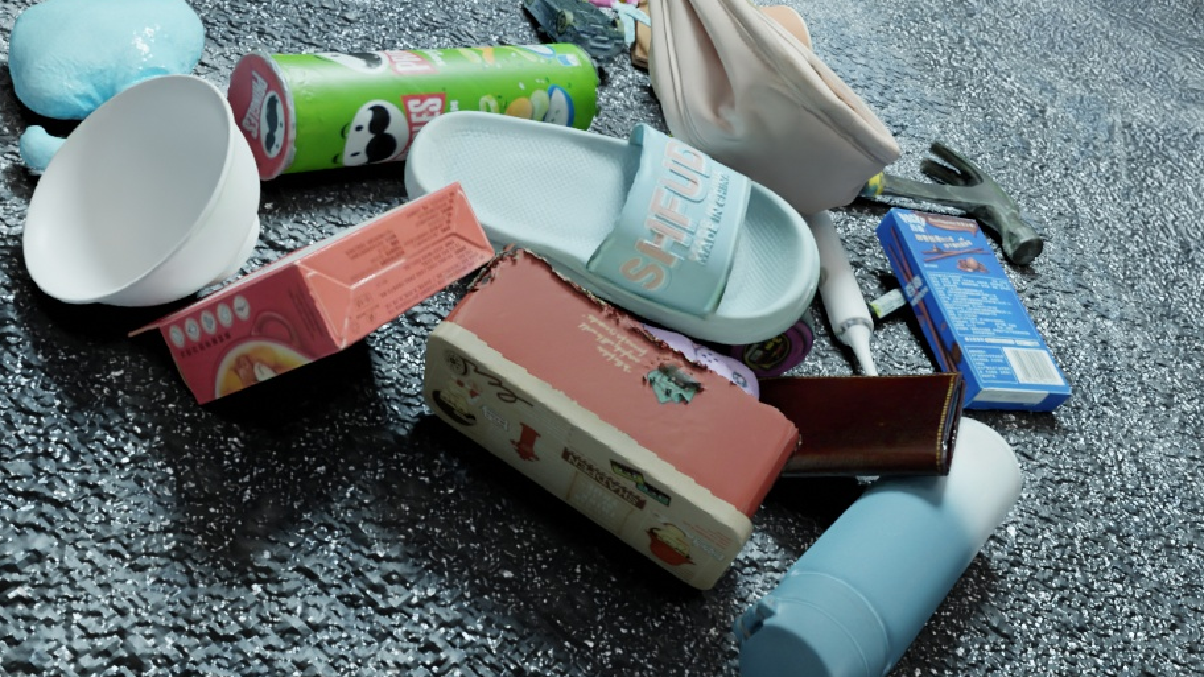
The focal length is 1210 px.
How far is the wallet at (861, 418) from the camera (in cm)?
65.5
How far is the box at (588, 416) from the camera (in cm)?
57.3
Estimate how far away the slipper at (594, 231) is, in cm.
68.1
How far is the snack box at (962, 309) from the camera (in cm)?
84.6
